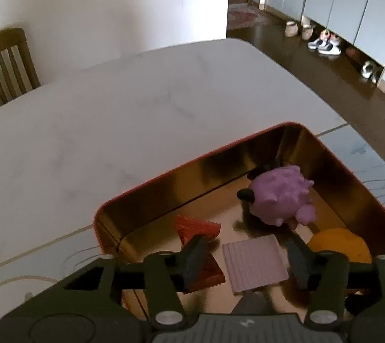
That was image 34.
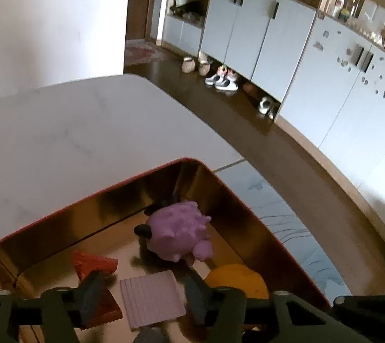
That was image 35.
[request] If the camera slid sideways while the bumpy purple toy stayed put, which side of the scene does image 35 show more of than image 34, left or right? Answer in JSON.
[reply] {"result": "right"}
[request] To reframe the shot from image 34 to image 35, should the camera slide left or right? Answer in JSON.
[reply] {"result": "right"}
